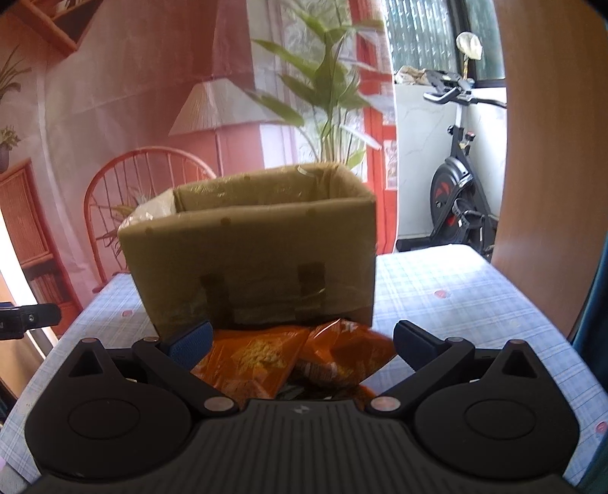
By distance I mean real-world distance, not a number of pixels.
distance from the spot at (189, 46) to the spot at (491, 356) is roughly 29 in
The distance from the camera to the spot at (439, 38) exceeds that to the spot at (335, 18) by 32 in.
The depth of the spot at (189, 46) is 20 in.
